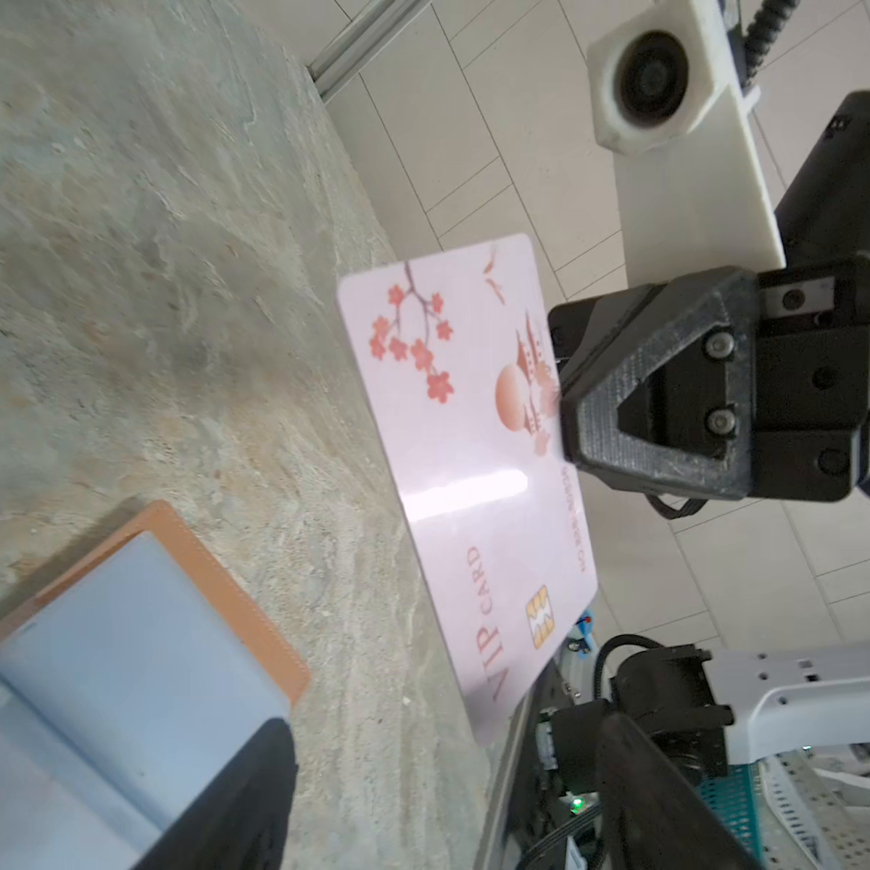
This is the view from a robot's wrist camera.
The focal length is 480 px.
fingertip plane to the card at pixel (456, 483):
1.9 centimeters
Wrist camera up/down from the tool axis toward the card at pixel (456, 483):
up
